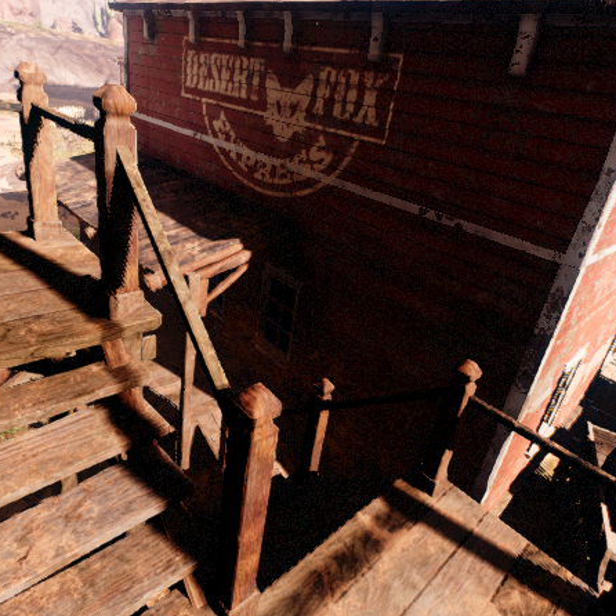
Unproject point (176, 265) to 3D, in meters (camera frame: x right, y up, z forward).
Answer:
(-0.59, 0.20, 1.99)

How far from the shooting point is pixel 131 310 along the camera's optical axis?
98.2 inches

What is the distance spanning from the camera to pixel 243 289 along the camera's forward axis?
8.27m

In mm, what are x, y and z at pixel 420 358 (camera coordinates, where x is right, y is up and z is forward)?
(1457, -633, 5717)

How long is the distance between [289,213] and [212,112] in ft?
8.66

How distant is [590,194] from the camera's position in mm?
3935

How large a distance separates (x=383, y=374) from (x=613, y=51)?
436 cm

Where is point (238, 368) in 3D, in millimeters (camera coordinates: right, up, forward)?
(-1356, -1148, 8745)

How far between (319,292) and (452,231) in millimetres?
2428

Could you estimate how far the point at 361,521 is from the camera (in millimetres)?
3279

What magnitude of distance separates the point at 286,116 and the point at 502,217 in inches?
142

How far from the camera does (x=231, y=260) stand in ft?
20.4

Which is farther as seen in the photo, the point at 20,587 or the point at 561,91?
the point at 561,91

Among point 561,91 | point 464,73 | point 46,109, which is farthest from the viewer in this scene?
point 464,73

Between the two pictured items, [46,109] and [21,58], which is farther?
[21,58]

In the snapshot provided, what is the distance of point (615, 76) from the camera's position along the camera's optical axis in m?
3.61

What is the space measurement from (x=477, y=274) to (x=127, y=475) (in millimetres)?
4036

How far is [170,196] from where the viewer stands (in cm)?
774

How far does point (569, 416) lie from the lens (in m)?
8.84

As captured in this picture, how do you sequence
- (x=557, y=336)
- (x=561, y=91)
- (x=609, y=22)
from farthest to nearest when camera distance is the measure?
(x=557, y=336) → (x=561, y=91) → (x=609, y=22)

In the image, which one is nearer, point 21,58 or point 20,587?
point 20,587

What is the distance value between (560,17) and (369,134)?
231 cm

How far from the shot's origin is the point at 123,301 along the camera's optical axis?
244 cm
